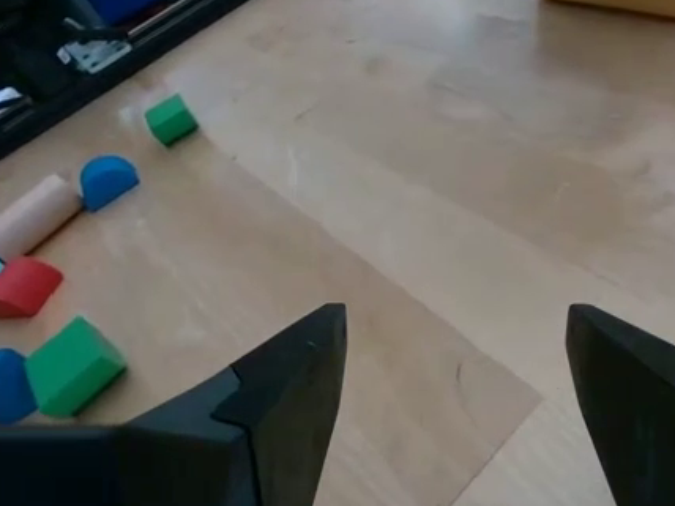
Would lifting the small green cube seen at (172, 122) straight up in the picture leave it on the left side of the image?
Yes.

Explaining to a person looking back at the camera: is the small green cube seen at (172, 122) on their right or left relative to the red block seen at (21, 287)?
Left.

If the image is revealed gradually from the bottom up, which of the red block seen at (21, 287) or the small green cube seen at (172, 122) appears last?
The small green cube.

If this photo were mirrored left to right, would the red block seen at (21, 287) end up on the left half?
No.

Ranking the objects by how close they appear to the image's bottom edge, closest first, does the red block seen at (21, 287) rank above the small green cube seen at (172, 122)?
Yes.

